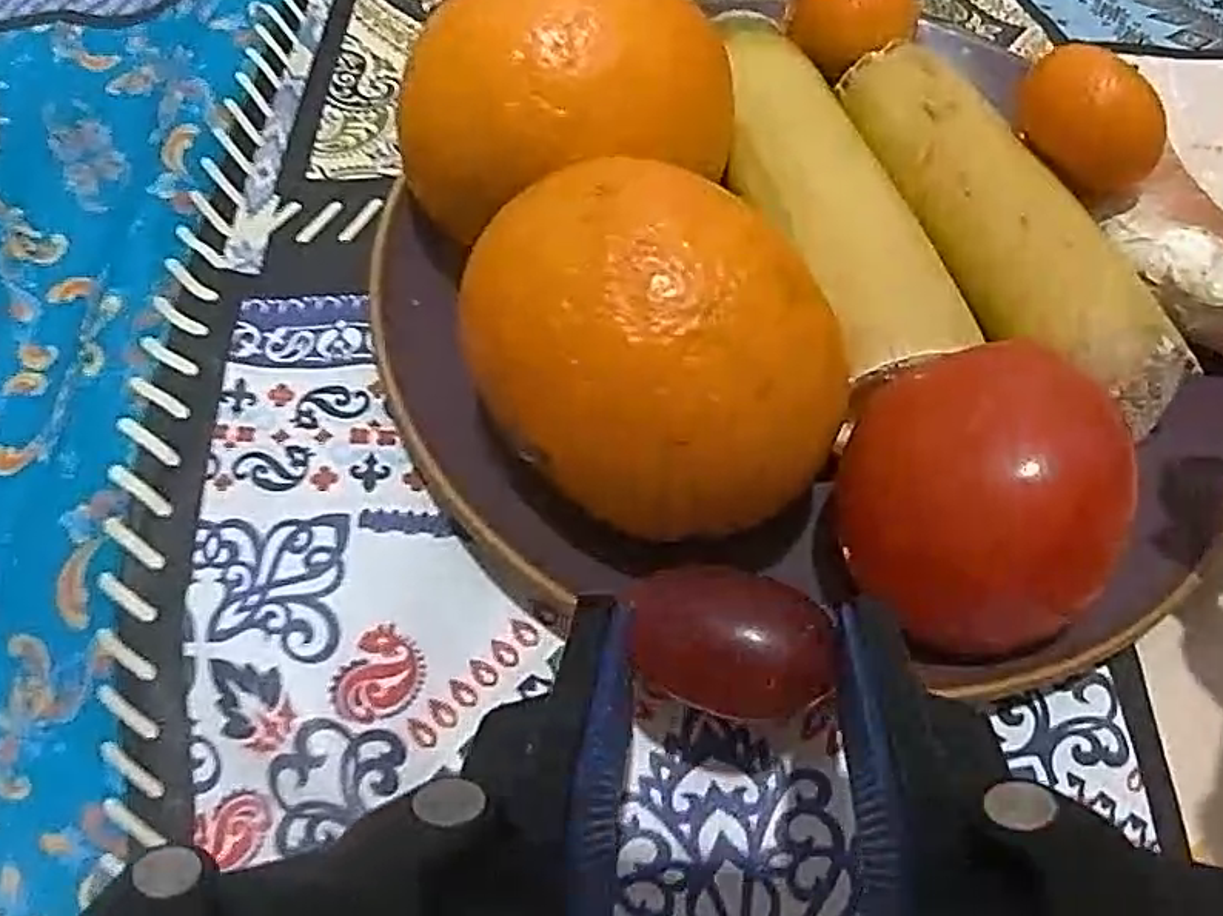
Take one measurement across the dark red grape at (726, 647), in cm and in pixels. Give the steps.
Physical size ≈ 2.2 cm
Edge pixels: (712, 717), (742, 572)
Size in the image = sqrt((742 - 712)^2 + (717 - 572)^2) = 148 px
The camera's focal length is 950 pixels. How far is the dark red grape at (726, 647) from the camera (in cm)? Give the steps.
Depth = focal length * physical size / size in the image = 950 * 2.2 / 148 = 14.1 cm
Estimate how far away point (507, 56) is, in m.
0.152
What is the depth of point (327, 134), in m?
0.217
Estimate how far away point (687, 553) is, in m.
0.159
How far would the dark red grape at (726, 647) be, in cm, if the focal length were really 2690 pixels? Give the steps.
Depth = focal length * physical size / size in the image = 2690 * 2.2 / 148 = 40.0 cm
